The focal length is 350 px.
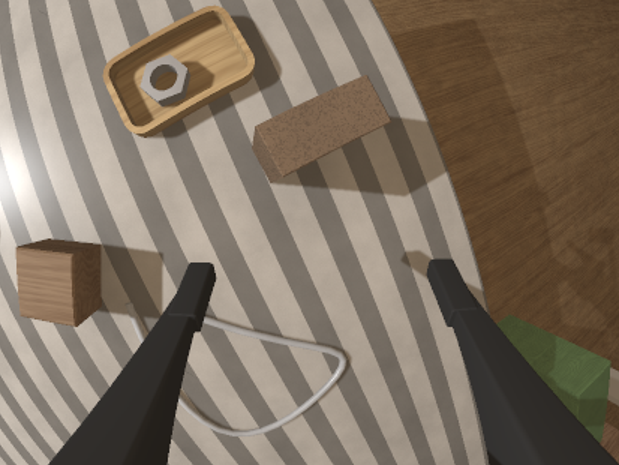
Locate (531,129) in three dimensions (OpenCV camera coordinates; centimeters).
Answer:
(92.5, -42.7, 121.0)

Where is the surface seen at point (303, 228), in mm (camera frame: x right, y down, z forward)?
(-5, -3, 267)

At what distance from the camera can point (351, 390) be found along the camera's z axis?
291 millimetres

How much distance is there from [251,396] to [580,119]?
182.1 cm

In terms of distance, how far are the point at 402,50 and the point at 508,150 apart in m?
0.569

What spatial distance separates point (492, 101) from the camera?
116.2 centimetres

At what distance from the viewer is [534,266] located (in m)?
1.278

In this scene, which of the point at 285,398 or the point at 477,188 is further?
the point at 477,188

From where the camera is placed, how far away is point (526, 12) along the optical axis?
116.3cm

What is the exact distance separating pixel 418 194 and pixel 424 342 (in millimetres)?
135

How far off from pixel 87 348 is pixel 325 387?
20.9 centimetres

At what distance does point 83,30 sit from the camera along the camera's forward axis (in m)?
0.215

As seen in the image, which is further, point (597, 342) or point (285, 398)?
point (597, 342)

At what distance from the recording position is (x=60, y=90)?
0.218 m

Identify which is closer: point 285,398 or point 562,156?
point 285,398

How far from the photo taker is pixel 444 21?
3.590ft

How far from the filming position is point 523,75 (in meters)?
1.182
